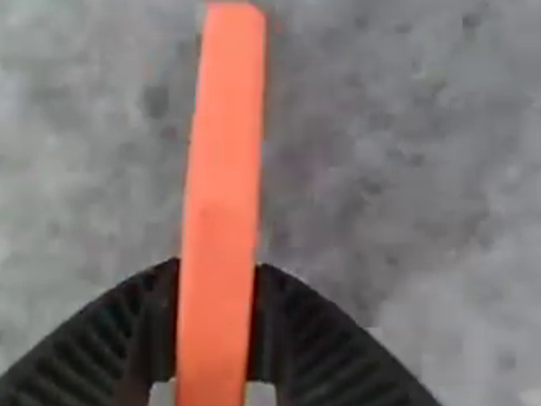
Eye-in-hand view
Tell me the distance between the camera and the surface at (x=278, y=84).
About 13.6 cm
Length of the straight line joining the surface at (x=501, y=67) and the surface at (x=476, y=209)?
About 2.7 cm
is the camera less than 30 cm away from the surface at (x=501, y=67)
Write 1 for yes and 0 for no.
1
